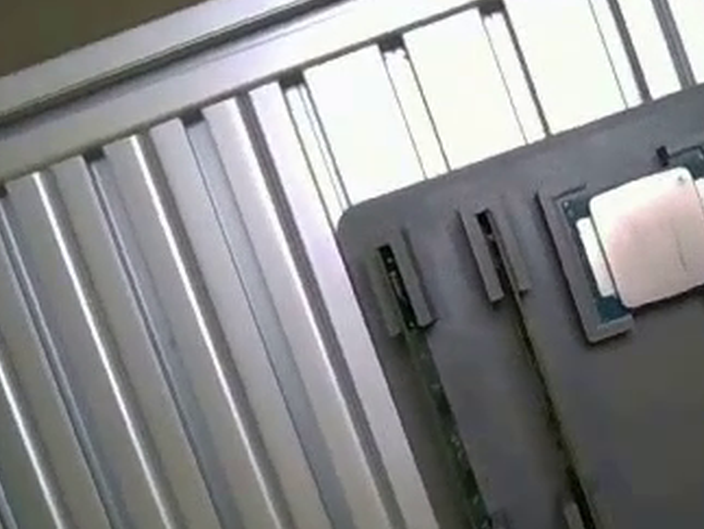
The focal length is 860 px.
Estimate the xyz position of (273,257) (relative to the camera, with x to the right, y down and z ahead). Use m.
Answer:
(-0.029, -0.002, 0.333)

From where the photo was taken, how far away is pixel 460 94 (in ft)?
1.065

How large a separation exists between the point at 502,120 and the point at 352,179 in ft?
0.199

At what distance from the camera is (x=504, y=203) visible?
1.019ft

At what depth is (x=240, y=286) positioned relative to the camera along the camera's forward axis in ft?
1.099

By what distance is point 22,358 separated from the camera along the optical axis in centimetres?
34.5

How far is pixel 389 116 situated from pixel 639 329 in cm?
12.3

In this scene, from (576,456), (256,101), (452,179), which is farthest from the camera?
(256,101)

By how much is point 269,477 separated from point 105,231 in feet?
0.371

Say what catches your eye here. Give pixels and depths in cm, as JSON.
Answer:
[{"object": "ram", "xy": [452, 434], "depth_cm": 30.4}, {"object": "grey fixture plate", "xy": [698, 429], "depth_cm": 29.8}, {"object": "square processor chip", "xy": [659, 234], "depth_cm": 29.0}, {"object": "ribbed aluminium tabletop", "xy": [155, 410], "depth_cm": 33.7}]

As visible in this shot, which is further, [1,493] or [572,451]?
[1,493]

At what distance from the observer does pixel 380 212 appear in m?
0.320

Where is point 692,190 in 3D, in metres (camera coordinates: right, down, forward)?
(0.118, -0.026, 0.288)

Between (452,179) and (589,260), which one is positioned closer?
(589,260)

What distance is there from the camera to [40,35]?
50.86 inches

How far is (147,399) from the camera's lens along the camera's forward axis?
1.108 ft

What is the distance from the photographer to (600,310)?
296 mm

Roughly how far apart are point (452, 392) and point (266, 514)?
86 millimetres
